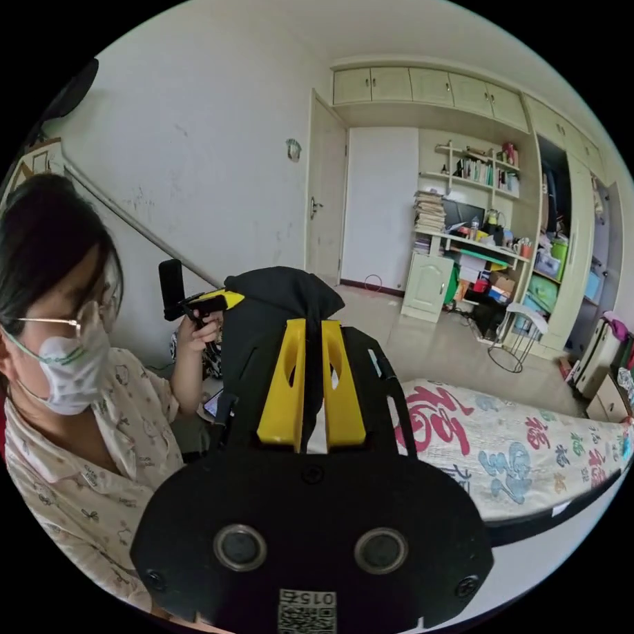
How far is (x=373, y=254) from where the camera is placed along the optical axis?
312.9 cm

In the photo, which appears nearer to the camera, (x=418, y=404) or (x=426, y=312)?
(x=418, y=404)

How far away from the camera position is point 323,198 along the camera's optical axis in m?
2.34

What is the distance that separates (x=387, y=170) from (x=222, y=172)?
256.6 centimetres

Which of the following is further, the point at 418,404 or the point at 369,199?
the point at 369,199

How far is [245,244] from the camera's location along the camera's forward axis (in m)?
1.47

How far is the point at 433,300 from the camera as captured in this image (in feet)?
7.52

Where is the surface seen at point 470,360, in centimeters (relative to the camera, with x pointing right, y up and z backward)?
(162.1, -43.5, -164.3)

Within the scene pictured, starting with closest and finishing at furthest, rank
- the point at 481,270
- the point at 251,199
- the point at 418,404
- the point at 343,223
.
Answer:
the point at 418,404, the point at 251,199, the point at 481,270, the point at 343,223

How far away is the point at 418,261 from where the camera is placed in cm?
218.9

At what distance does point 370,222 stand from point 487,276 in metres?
1.99

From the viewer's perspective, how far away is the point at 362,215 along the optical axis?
9.627 feet

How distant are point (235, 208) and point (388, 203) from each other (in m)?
2.42

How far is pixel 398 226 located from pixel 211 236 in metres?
2.71

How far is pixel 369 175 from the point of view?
2.59 metres

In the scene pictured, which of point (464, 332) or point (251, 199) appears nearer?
point (251, 199)

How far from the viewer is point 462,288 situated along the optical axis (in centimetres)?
227.2

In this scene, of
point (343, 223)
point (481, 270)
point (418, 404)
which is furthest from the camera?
point (343, 223)

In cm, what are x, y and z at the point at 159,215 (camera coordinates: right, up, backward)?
(-88.8, 58.6, -80.9)

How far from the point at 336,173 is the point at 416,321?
2418 mm

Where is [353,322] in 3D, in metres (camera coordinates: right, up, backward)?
(0.429, -0.059, -2.279)

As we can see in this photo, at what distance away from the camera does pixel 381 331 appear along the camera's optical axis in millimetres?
2137

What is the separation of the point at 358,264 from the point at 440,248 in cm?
148.0
